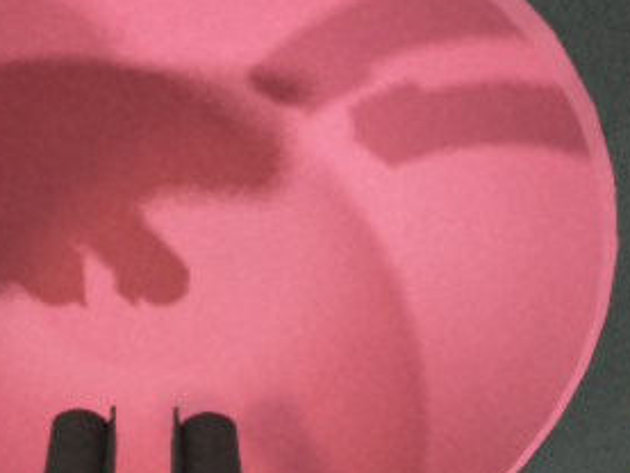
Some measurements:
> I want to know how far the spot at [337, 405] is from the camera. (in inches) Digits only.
5.3
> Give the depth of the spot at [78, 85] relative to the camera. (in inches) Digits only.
3.6
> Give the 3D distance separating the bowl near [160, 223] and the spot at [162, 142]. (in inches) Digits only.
0.7
